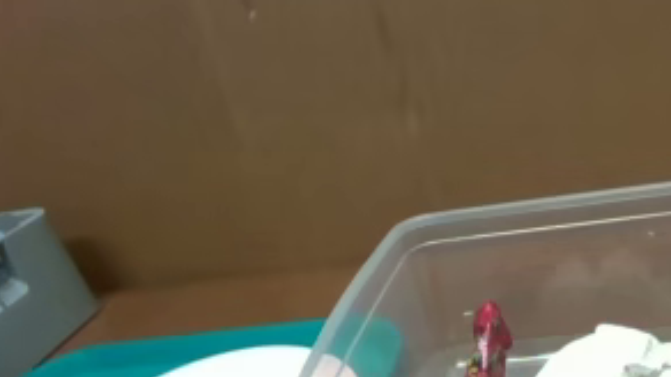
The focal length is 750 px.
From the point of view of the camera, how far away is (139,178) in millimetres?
713

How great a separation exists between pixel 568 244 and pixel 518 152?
0.658 ft

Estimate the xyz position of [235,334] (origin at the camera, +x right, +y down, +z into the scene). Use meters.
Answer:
(-0.071, 0.108, 0.561)

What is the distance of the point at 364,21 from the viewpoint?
59.5 cm

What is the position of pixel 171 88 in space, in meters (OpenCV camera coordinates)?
(-0.131, -0.081, 0.668)

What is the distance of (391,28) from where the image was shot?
590 millimetres

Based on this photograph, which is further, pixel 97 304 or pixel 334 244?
pixel 97 304

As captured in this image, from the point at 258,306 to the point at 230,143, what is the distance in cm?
14.2

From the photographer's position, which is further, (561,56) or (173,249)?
(173,249)

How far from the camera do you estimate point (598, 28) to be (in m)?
0.541

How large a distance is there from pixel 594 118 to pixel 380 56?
174 mm

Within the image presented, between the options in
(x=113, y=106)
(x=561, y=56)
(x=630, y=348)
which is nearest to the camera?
(x=630, y=348)

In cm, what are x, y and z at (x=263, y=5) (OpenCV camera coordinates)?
(-5.1, -14.0, 61.6)

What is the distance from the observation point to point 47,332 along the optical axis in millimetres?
679

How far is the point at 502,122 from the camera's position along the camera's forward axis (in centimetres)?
59.0

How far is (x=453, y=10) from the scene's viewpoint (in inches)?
22.45

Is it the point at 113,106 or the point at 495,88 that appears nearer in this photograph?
the point at 495,88

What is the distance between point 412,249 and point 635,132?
24.9cm

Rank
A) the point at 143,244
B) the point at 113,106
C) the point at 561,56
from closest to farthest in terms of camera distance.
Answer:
the point at 561,56, the point at 113,106, the point at 143,244

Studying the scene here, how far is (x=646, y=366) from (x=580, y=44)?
0.930 feet

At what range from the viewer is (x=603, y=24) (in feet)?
1.767

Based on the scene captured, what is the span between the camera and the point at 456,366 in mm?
435

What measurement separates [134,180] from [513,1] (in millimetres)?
373
